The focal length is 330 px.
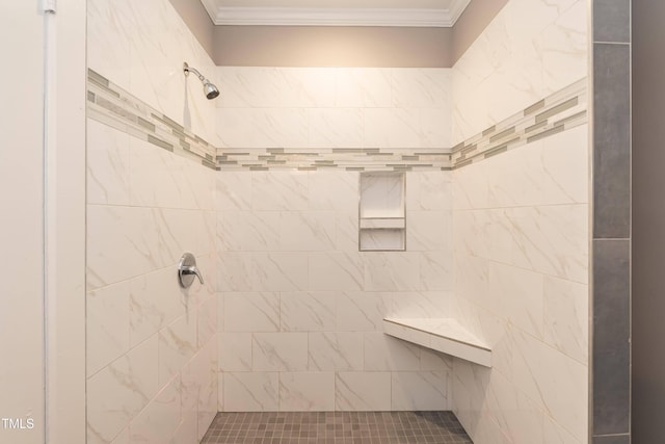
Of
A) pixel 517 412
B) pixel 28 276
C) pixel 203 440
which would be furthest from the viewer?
pixel 203 440

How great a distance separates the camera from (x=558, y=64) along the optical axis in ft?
3.70

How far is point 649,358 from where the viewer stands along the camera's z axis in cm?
97

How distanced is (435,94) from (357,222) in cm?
97

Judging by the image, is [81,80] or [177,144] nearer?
[81,80]

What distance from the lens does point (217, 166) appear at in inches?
82.2

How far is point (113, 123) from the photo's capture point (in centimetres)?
108

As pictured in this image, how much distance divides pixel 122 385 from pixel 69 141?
809 millimetres

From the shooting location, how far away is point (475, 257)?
1811 mm

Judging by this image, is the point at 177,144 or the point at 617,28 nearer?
the point at 617,28

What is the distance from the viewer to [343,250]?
2.10 metres

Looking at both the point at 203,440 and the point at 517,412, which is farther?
the point at 203,440

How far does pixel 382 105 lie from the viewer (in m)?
2.10

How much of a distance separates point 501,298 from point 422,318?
0.67m

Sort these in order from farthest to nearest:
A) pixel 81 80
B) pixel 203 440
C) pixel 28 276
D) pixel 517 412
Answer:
pixel 203 440, pixel 517 412, pixel 81 80, pixel 28 276

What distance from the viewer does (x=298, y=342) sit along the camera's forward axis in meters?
2.09

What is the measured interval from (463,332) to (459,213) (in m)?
0.70

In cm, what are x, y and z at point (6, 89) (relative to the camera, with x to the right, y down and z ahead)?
(-73, -29, 73)

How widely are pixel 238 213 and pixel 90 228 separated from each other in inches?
44.5

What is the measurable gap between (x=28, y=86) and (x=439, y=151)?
77.4 inches

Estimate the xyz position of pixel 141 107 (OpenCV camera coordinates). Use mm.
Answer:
(-730, -437, 1244)

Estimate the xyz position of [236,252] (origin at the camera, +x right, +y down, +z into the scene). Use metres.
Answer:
(-0.62, 0.19, 2.09)

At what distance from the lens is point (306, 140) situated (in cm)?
210
